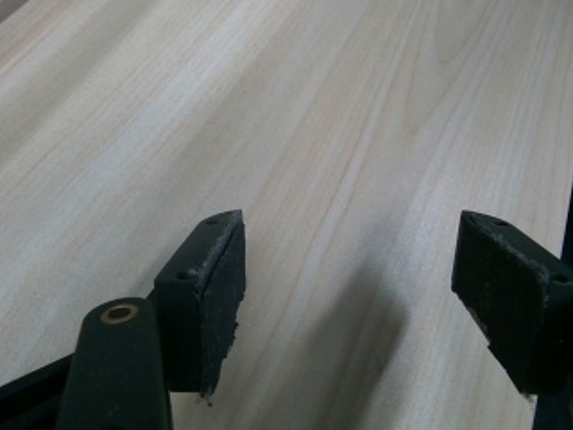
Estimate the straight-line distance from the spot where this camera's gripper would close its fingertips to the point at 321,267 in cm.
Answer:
1.4

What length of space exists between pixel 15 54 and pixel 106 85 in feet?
0.091

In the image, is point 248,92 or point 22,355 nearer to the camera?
point 22,355

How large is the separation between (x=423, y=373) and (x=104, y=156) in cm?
11.6

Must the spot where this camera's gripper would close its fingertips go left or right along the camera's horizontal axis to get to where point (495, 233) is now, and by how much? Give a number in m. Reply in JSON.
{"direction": "right", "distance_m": 0.025}

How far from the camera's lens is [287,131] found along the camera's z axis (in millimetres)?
134

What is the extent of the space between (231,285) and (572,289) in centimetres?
6.4

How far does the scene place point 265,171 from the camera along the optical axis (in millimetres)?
128

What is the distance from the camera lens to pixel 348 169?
0.133 meters

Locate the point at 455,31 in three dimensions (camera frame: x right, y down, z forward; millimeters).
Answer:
(74, -81, 164)

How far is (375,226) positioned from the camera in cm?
12.8

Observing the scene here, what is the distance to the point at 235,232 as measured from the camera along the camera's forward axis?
0.089 meters

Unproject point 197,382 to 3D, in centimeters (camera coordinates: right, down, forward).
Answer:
(-1.6, 3.0, 7.0)

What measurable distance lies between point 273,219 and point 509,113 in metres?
0.111

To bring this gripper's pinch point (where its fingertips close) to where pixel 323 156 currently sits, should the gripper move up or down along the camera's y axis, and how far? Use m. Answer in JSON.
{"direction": "up", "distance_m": 0.028}

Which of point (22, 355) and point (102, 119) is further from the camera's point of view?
point (102, 119)

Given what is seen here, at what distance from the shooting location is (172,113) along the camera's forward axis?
5.08 inches

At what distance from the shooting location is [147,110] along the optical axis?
0.421 ft

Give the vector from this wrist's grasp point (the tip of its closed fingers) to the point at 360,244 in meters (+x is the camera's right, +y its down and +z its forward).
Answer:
(0.006, 0.002, 0.013)

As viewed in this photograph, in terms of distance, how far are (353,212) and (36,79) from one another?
10.7 cm

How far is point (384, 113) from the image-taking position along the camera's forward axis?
144mm

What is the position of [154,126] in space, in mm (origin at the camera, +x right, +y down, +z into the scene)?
(-41, -28, 127)

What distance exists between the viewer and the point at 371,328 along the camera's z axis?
0.117m

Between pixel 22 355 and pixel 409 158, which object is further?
pixel 409 158

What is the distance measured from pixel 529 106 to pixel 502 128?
0.020 meters
